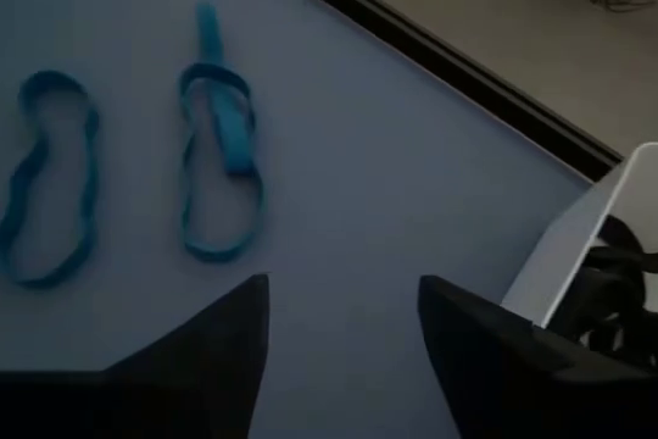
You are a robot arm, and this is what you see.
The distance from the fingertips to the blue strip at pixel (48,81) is 0.279 meters.
